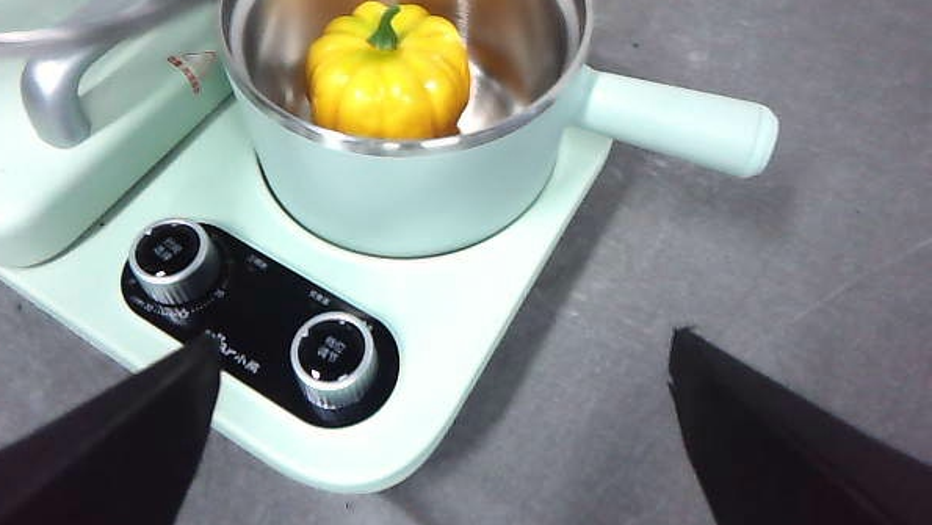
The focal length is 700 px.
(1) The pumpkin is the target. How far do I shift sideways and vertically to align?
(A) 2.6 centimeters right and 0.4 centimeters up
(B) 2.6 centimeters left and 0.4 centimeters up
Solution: (B) 2.6 centimeters left and 0.4 centimeters up
